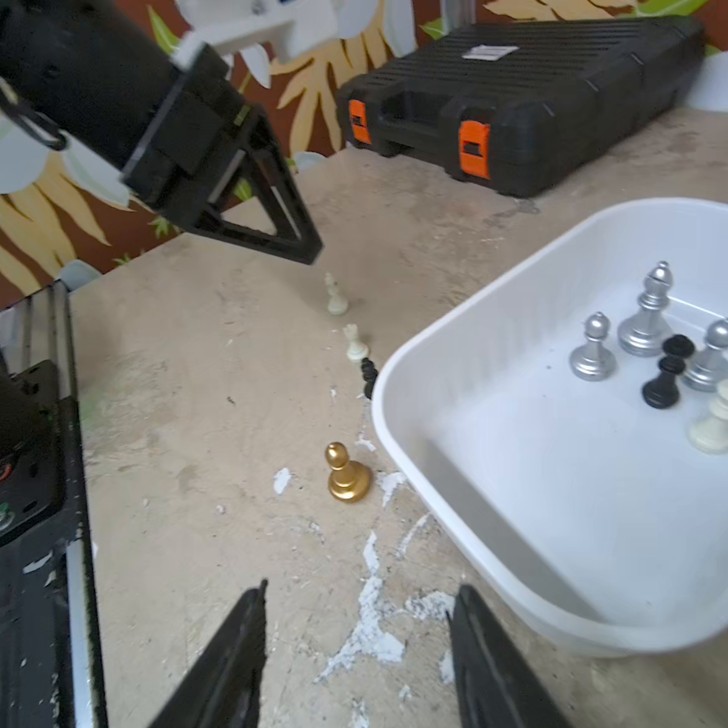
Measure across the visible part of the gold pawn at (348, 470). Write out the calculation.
Real size: about 3.4 cm
Opposite edges: (346, 447), (352, 502)
Size in the image = sqrt((352 - 346)^2 + (502 - 447)^2) = 55 px
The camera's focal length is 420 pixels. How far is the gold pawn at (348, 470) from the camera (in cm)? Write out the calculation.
Depth = focal length * real size / size in the image = 420 * 3.4 / 55 = 26.0 cm
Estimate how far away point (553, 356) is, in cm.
28.5
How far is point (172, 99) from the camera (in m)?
0.17
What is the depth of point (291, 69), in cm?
61.7
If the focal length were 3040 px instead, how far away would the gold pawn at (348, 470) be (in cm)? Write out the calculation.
Depth = focal length * real size / size in the image = 3040 * 3.4 / 55 = 187.9 cm
